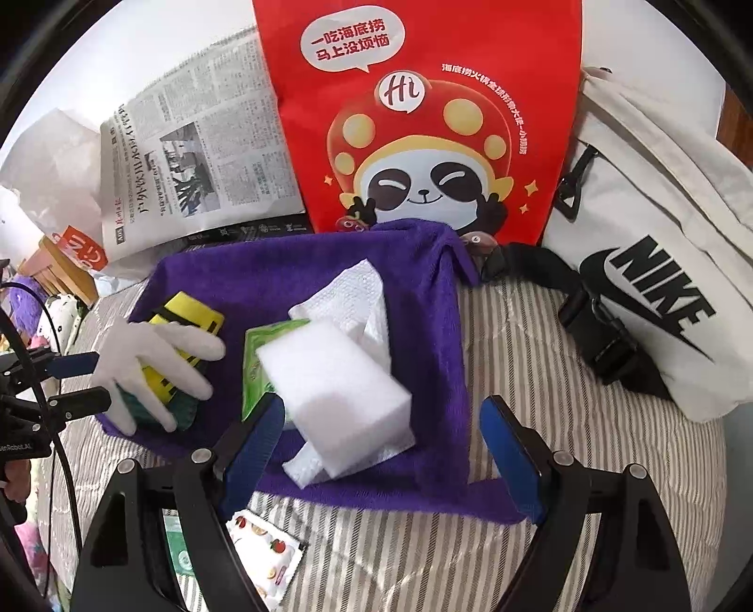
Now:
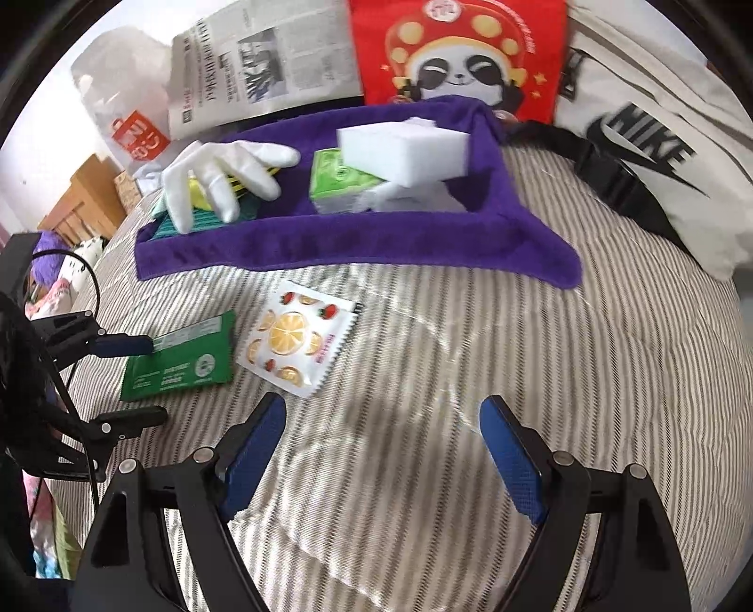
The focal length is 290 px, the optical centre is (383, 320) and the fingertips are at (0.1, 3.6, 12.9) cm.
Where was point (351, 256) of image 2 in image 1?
[291, 492]
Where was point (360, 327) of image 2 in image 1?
[306, 562]
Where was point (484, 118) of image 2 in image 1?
[453, 259]
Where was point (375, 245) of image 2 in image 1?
[312, 486]
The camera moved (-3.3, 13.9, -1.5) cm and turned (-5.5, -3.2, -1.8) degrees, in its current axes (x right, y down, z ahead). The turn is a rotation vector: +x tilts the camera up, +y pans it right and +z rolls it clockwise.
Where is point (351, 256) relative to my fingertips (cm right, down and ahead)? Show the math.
Same point in image 1: (291, 492)
Lens distortion: too large to triangulate
Depth ≈ 18.5 cm
Right of the camera = (x − centre x) × depth ÷ focal length = (351 − 383) × 18.5 ÷ 290 = -2.0 cm
Down from the camera = (y − centre y) × depth ÷ focal length = (256 − 320) × 18.5 ÷ 290 = -4.1 cm
Offset = (right, down, depth) − fingertips = (-2.0, -4.1, 18.5) − (0.1, 3.6, 12.9) = (-2.1, -7.7, 5.6) cm
Would the fingertips close on that exact spot? no
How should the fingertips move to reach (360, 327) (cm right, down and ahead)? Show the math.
Same point in image 1: (306, 562)
Lens distortion: too large to triangulate
Depth ≈ 16.7 cm
Right of the camera = (x − centre x) × depth ÷ focal length = (360 − 383) × 16.7 ÷ 290 = -1.3 cm
Down from the camera = (y − centre y) × depth ÷ focal length = (327 − 320) × 16.7 ÷ 290 = 0.4 cm
Offset = (right, down, depth) − fingertips = (-1.3, 0.4, 16.7) − (0.1, 3.6, 12.9) = (-1.4, -3.2, 3.8) cm
Would the fingertips close on that exact spot? no
